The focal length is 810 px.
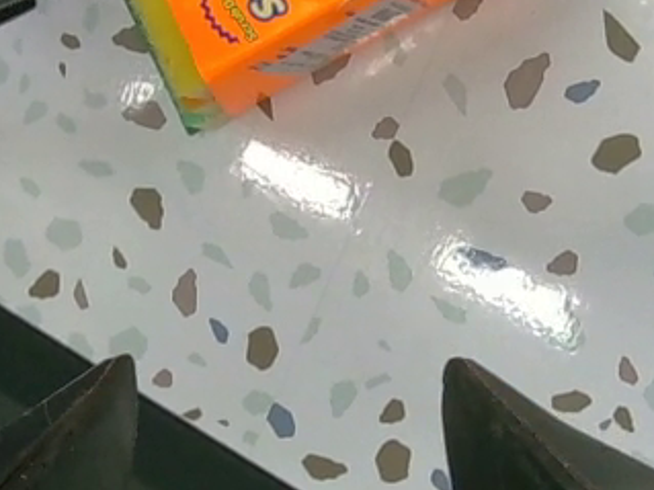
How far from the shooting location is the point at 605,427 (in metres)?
0.294

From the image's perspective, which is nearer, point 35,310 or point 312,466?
point 312,466

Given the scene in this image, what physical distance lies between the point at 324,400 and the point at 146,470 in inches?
3.79

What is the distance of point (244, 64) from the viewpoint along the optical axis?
0.819 ft

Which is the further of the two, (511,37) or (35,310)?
(35,310)

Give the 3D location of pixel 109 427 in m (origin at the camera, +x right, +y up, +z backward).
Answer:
(-0.034, -0.029, -0.124)

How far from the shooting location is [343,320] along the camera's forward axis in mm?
323

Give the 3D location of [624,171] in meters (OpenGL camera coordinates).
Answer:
(0.101, 0.025, -0.280)

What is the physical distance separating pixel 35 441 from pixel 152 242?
254mm

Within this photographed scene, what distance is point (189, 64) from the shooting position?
255 mm

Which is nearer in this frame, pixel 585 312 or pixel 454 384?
pixel 454 384

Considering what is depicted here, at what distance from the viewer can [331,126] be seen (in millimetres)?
312

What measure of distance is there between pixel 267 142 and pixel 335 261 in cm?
5.4

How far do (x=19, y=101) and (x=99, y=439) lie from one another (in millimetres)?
279

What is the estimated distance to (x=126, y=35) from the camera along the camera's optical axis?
33.6 cm

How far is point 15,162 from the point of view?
365 mm

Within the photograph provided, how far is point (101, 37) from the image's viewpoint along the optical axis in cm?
34.0

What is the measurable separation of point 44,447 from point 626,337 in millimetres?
237

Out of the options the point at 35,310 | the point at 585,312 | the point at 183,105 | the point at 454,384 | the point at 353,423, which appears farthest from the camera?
the point at 35,310

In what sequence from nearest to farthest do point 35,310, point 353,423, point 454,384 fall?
point 454,384 → point 353,423 → point 35,310

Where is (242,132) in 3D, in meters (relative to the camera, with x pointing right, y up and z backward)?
(-0.034, 0.045, -0.325)

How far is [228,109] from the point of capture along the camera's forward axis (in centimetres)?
29.5

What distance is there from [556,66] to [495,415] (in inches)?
7.82
